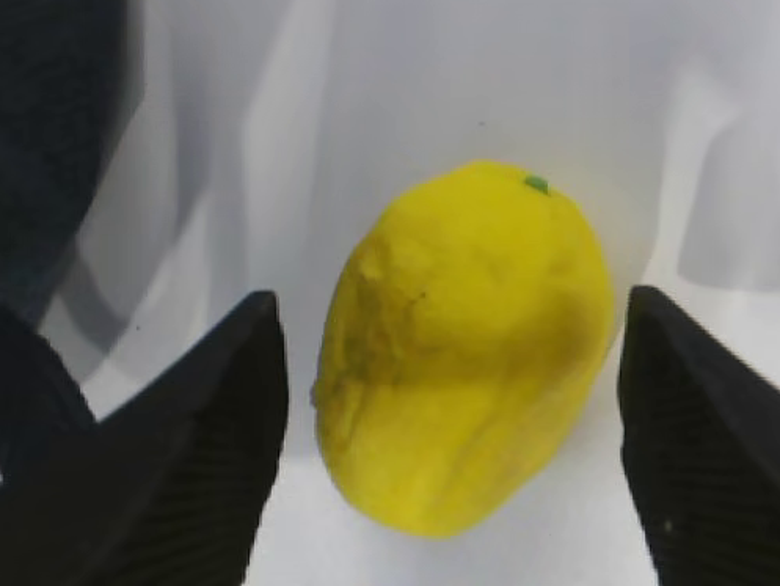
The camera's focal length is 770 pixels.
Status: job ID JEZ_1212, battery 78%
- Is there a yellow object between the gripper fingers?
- Yes, there is.
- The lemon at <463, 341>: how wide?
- 49 mm
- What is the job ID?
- JEZ_1212
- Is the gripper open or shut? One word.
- Open
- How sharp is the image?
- The image is rather soft and blurry, especially at the gripper fingers.
